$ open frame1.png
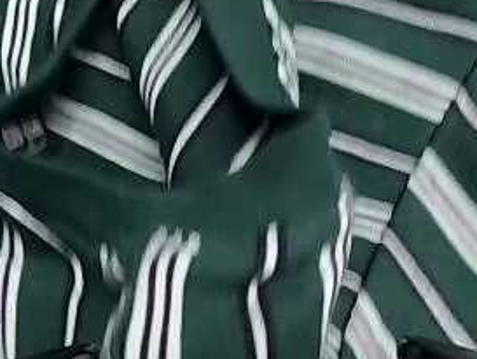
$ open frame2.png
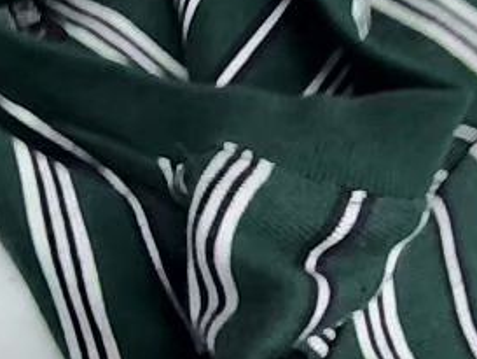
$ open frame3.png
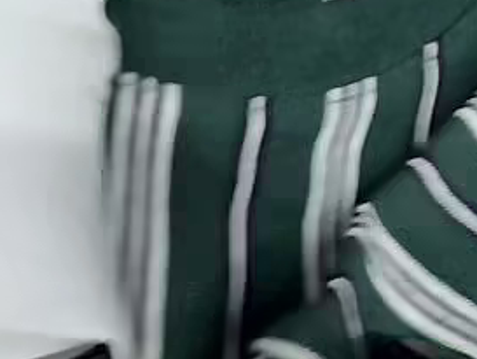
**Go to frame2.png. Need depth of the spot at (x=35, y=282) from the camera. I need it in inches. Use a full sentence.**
The estimated depth of the spot at (x=35, y=282) from the camera is 4 inches.

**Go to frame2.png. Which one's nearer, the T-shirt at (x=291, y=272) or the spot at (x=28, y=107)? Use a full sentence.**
Of the T-shirt at (x=291, y=272) and the spot at (x=28, y=107), the camera is closer to the T-shirt at (x=291, y=272).

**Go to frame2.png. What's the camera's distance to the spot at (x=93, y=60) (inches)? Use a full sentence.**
The estimated depth of the spot at (x=93, y=60) from the camera is 5 inches.

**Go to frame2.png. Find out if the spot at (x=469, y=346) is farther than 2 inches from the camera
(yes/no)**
yes

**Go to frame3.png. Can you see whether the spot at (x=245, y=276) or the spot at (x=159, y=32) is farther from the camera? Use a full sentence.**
Of the spot at (x=245, y=276) and the spot at (x=159, y=32), the one with the larger depth is the spot at (x=159, y=32).

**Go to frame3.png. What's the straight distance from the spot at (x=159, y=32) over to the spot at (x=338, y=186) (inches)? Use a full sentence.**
The estimated distance from the spot at (x=338, y=186) to the spot at (x=159, y=32) is 2 inches.

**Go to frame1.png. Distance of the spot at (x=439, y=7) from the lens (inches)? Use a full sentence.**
The estimated depth of the spot at (x=439, y=7) from the camera is 8 inches.

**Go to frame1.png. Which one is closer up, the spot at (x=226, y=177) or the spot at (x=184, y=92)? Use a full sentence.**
Of the two, the spot at (x=226, y=177) and the spot at (x=184, y=92), the one nearest the camera is the spot at (x=226, y=177).

